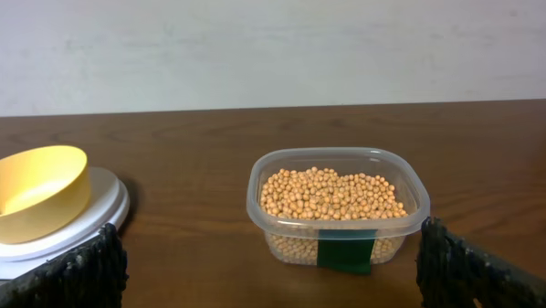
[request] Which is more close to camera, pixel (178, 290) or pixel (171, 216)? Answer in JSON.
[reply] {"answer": "pixel (178, 290)"}
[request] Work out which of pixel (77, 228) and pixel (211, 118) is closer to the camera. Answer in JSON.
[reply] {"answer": "pixel (77, 228)"}
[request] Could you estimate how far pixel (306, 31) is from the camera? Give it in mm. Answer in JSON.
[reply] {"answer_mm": 533}
